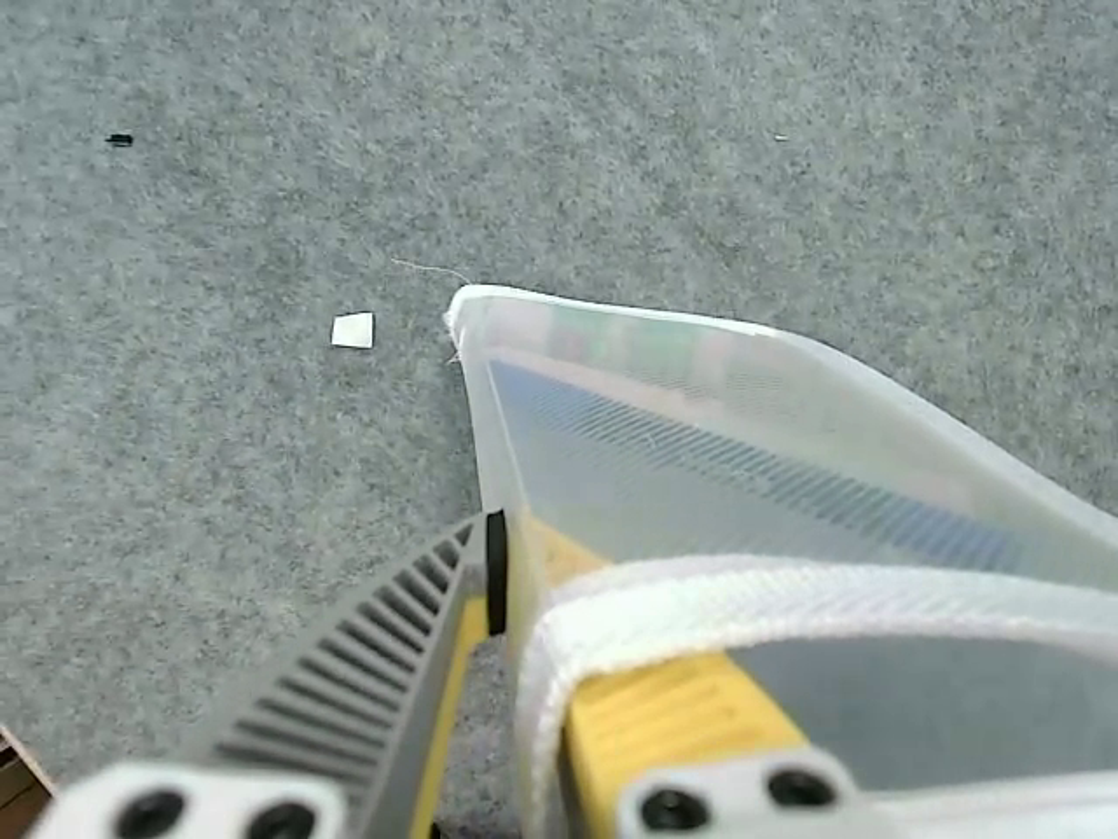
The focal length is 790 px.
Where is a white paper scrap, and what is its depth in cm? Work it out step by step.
Location: (351, 327)
Opposite edges: (331, 330), (374, 330)
Size in pixels = 374 - 331 = 43 px
Real size ≈ 1.5 cm
Distance = focal length × real size / size in pixels = 790 × 1.5 / 43 = 27.6 cm
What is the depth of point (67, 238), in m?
0.28
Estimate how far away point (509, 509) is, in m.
0.14
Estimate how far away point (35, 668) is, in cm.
26.7
